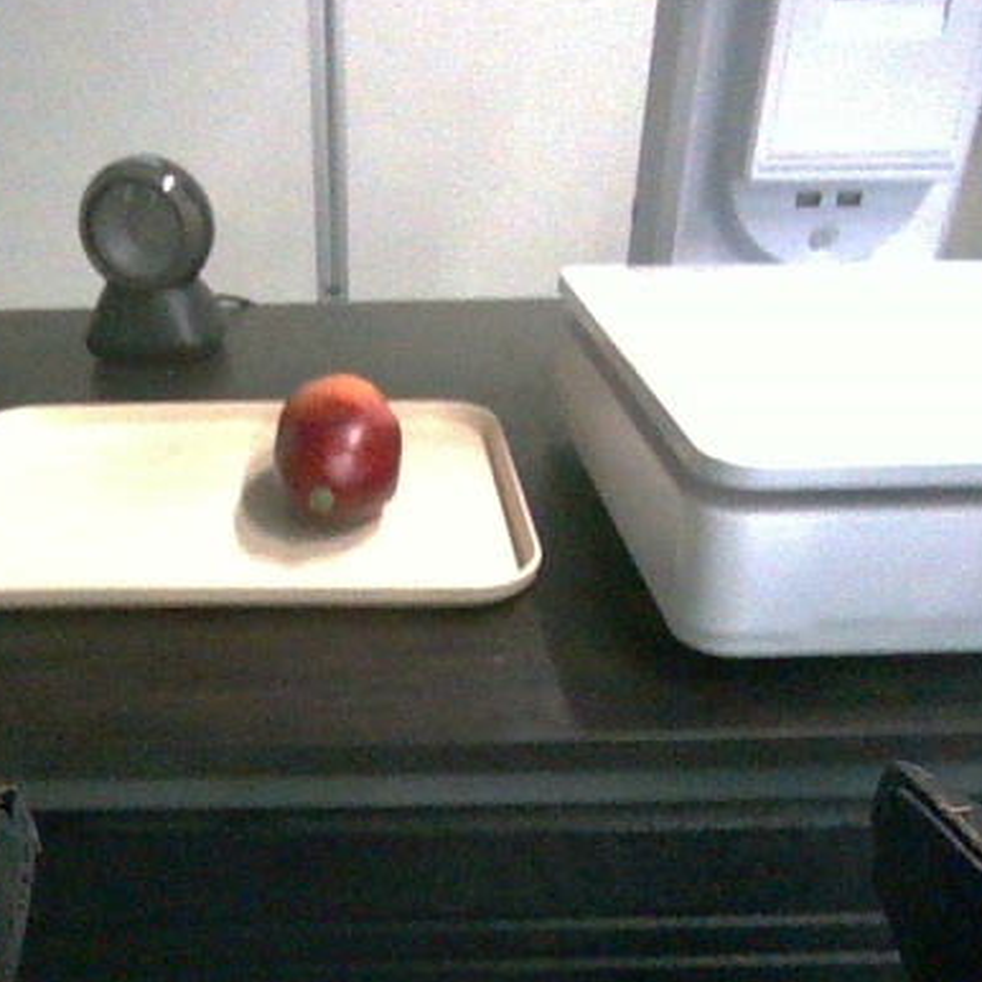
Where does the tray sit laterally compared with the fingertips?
My estimate is 5.2 in left.
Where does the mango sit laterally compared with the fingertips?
My estimate is 0.6 in left.
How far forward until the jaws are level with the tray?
Something like 15.4 in.
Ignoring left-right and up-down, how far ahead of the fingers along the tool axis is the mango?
14.1 in along the approach axis.
